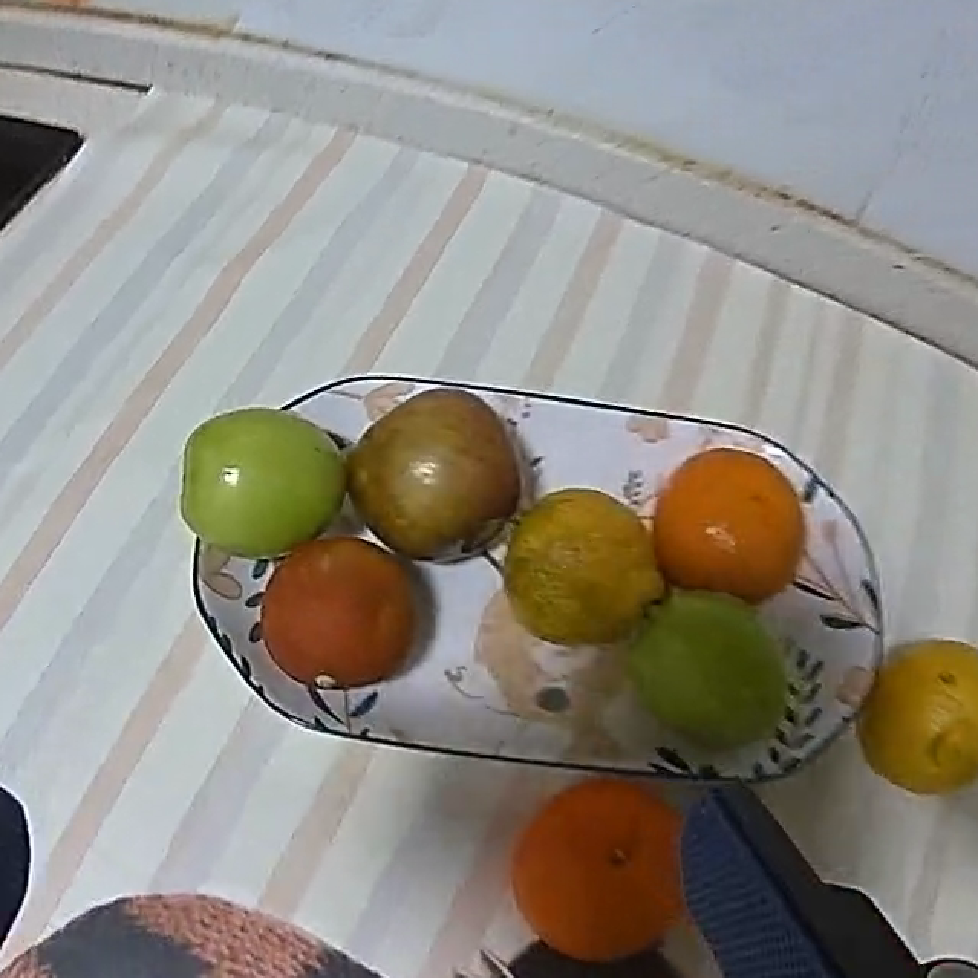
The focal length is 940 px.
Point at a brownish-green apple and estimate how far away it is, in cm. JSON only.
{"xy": [436, 472], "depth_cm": 33.5}
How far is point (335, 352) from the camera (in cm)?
44.3
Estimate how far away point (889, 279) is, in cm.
43.2
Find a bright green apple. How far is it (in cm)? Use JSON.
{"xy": [264, 479], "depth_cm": 32.9}
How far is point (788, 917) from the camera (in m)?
0.083
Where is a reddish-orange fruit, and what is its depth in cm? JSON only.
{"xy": [340, 612], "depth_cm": 31.4}
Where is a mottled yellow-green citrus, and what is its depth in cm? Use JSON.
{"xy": [585, 567], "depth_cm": 32.2}
